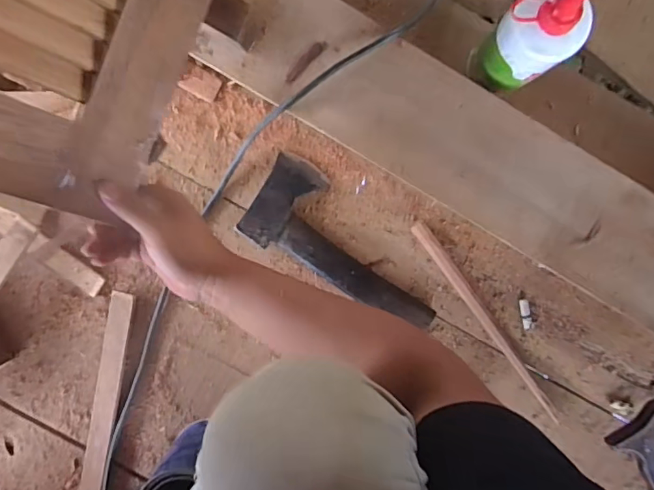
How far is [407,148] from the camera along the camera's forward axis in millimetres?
535

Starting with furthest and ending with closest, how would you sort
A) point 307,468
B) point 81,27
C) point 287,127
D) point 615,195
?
point 287,127
point 615,195
point 81,27
point 307,468

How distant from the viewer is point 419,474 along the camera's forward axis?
12.86 inches

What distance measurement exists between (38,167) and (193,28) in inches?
6.70

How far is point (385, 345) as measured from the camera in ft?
1.446

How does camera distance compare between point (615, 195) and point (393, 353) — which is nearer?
point (393, 353)

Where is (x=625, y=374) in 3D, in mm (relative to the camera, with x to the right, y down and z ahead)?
(374, 162, 635)

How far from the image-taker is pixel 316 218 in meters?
0.627

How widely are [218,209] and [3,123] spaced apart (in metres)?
0.283

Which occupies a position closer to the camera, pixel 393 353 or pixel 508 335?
pixel 393 353

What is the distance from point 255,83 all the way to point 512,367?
0.456 m

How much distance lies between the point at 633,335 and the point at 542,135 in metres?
0.293

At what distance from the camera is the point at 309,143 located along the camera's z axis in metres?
0.621

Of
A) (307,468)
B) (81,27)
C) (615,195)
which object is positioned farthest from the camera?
(615,195)

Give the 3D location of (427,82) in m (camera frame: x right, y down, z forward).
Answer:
(0.103, -0.166, 0.516)

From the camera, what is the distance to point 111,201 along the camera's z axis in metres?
0.425

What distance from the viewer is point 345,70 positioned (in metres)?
0.521

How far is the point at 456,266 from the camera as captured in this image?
62.3 cm

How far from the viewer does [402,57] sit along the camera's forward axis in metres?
0.512

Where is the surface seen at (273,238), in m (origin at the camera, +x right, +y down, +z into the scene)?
(-0.065, -0.008, 0.614)

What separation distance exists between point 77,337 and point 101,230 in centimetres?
26.4

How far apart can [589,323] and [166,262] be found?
0.507 metres

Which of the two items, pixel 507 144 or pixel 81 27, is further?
pixel 507 144
